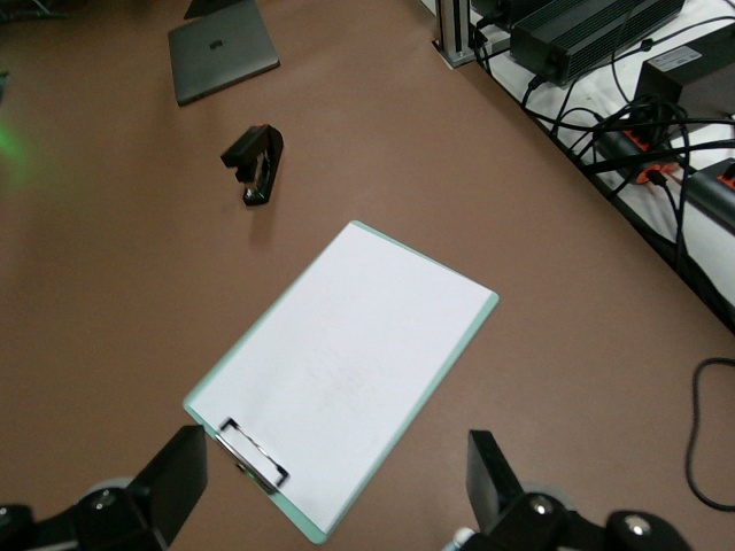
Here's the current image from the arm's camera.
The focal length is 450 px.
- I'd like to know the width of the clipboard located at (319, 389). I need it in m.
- Approximately 0.308m
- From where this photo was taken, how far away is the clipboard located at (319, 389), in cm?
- Approximately 47.5cm
